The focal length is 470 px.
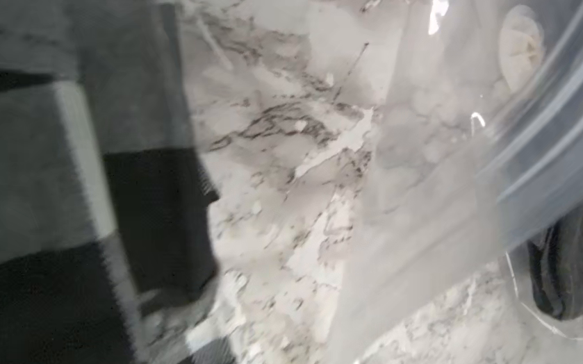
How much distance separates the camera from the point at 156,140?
130 mm

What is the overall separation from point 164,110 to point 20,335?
0.06m

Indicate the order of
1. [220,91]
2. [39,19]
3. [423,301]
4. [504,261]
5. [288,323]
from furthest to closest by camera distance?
[504,261] > [423,301] > [288,323] > [220,91] > [39,19]

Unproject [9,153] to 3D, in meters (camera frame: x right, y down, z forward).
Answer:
(-0.057, -0.006, 0.110)

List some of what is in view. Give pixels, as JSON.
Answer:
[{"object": "round white valve", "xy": [524, 48]}]

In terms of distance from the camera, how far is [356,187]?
0.671ft

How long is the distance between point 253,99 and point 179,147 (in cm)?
4.9

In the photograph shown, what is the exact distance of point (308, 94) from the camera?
187mm

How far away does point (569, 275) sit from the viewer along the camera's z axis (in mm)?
281

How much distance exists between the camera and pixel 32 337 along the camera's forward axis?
4.70 inches

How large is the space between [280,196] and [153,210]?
0.205 feet

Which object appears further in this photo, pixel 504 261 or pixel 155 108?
pixel 504 261

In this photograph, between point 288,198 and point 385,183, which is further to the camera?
point 385,183

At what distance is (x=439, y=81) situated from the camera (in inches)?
8.96

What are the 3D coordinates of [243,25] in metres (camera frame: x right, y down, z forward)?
(-0.016, -0.053, 0.170)

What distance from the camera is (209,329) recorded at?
153mm

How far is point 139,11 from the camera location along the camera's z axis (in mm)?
126

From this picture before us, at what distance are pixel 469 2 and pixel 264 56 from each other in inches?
5.21
